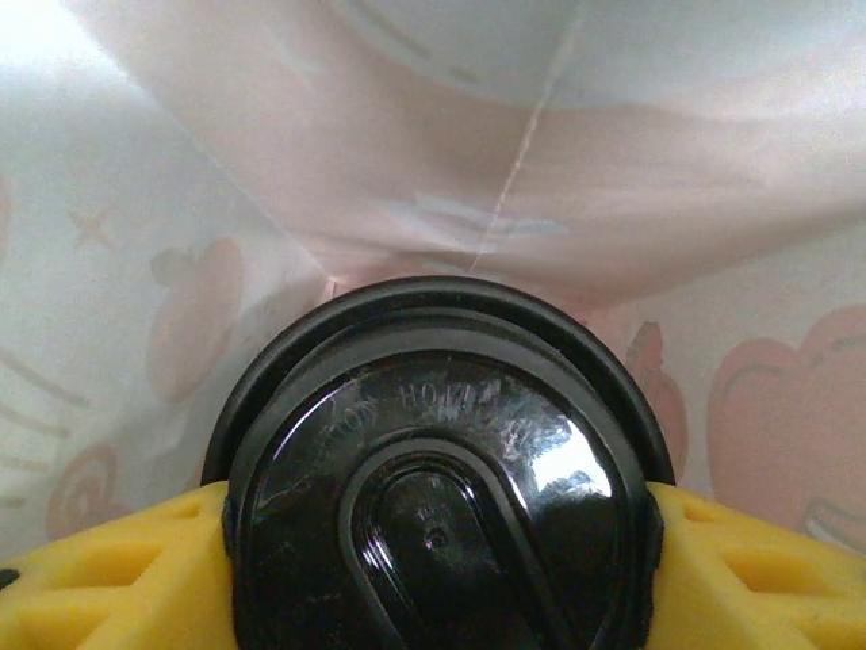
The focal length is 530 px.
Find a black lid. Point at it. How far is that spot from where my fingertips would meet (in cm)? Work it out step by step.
Where the fingertips would meet: pixel (440, 517), depth ≈ 9.3 cm
Black lid: pixel (437, 454), depth ≈ 7.9 cm
Forward = object depth − fingertip depth = 7.9 − 9.3 = -1.4 cm
Right of the fingertips ≈ -0.1 cm
Down from the fingertips ≈ -1.5 cm
Total distance = √(forward² + right² + down²) = √((-1.4)² + (-0.1)² + (-1.5)²) = 2.1 cm
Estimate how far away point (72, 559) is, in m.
0.068
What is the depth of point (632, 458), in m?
0.082
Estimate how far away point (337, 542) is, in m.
0.078
